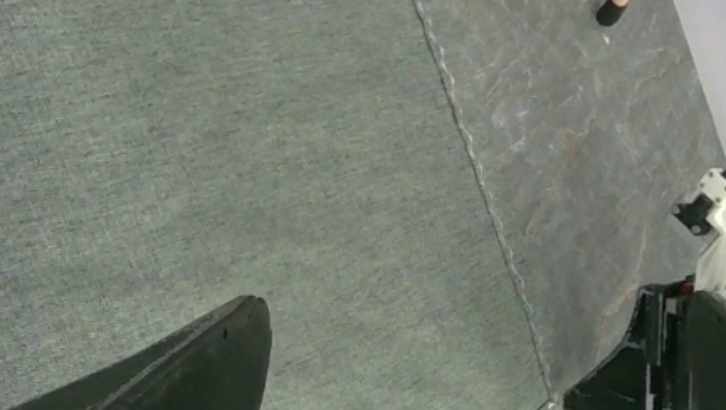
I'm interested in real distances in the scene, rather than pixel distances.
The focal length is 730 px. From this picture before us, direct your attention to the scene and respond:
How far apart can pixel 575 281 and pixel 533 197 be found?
0.080 m

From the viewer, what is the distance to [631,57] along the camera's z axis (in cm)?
66.6

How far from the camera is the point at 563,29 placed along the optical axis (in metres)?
0.609

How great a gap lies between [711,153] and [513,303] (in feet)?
1.176

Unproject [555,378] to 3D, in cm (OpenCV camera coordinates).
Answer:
(14.7, 13.3, 53.9)

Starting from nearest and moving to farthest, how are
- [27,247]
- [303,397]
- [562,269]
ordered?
[27,247] < [303,397] < [562,269]

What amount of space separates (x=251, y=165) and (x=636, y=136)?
0.393m

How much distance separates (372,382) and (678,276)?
0.366 m

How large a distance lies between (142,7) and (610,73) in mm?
416

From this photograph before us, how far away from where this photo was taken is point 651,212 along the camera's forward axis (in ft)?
2.126

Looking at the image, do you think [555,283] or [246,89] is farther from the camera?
[555,283]

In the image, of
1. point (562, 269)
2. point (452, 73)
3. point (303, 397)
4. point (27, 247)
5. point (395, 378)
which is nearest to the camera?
point (27, 247)

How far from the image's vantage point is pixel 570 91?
603 millimetres

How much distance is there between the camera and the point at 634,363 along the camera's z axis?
453mm

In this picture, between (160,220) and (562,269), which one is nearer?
(160,220)

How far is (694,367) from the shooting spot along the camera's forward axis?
13.1 centimetres

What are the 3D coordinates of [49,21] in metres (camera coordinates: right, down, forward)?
(-0.146, -0.088, 0.374)

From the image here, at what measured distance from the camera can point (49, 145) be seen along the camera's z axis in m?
0.366

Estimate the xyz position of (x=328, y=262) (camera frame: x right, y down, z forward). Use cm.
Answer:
(-1.9, 3.5, 44.1)

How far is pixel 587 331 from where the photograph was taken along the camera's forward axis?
1.863 feet

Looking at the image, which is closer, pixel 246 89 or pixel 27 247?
pixel 27 247

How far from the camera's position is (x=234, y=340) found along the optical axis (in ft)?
0.434

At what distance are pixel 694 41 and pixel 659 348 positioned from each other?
461mm
